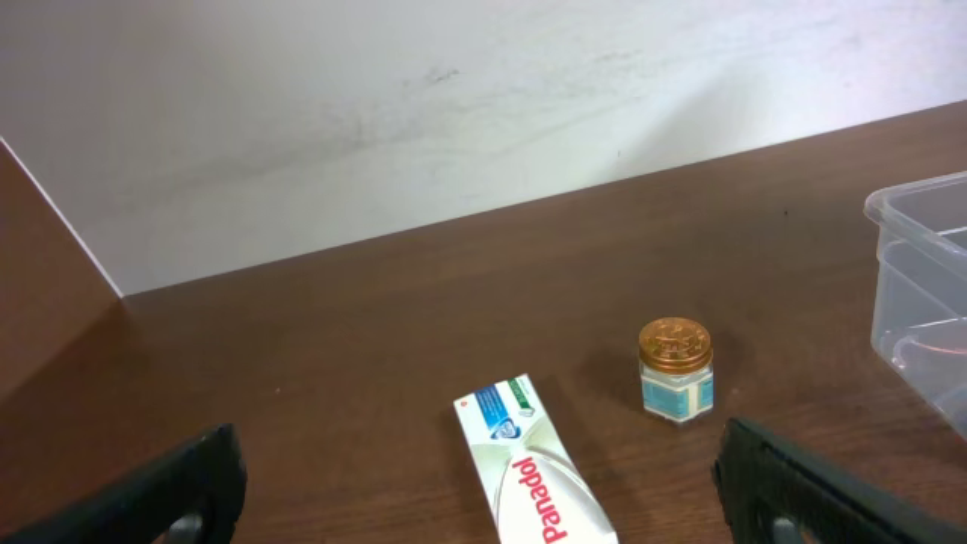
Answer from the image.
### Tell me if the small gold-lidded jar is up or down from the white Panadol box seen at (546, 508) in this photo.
Up

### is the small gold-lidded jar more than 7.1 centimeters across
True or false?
False

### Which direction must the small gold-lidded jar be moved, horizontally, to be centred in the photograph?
Left

